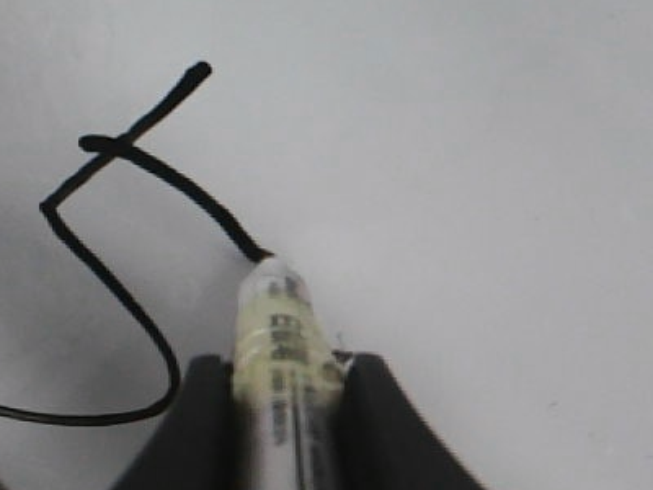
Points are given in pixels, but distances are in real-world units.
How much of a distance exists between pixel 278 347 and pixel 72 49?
13.7 centimetres

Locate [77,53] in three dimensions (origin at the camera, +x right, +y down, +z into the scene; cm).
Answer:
(-6.6, -5.1, 20.7)

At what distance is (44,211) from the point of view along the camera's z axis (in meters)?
0.211

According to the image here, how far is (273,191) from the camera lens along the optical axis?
7.99 inches

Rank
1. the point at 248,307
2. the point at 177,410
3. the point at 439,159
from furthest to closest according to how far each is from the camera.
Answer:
the point at 439,159 > the point at 248,307 > the point at 177,410

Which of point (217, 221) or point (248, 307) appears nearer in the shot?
point (248, 307)

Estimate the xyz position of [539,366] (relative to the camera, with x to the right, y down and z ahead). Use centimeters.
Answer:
(5.1, 2.9, 19.6)

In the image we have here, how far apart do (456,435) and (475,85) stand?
8.6 centimetres

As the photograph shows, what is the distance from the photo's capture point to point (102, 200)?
0.212 m

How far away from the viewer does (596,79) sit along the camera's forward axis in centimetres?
18.2

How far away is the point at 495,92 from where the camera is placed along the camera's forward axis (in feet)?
0.610

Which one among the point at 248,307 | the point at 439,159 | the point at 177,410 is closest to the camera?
the point at 177,410

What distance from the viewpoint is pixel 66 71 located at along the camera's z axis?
208mm

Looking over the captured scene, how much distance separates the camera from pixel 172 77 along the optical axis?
0.203 m

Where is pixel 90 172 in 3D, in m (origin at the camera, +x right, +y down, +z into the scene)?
(-0.063, -0.019, 0.210)

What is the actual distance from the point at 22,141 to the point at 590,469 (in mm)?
168

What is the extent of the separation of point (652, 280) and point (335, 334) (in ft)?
0.249

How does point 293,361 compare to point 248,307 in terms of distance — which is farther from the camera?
point 248,307

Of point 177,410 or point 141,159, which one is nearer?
point 177,410

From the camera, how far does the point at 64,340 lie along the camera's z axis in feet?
0.734

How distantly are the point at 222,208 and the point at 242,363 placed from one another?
0.105 metres

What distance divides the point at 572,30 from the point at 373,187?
57mm

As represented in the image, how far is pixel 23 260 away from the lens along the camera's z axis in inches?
8.71
